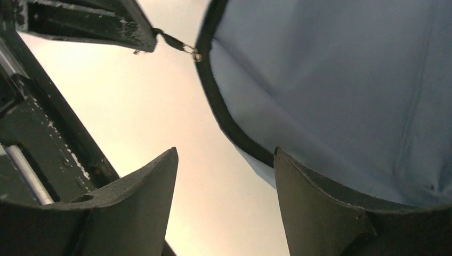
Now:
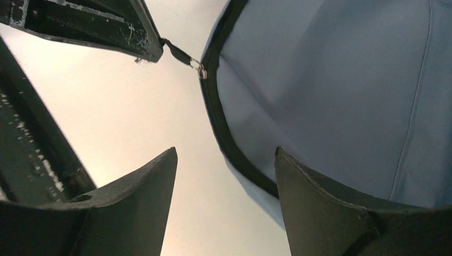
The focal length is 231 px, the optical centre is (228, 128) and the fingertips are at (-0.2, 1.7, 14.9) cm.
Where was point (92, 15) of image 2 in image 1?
[85, 13]
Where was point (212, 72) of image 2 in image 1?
[205, 55]
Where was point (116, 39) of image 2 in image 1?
[111, 33]
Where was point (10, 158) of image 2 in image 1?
[44, 152]
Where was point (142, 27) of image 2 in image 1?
[132, 19]
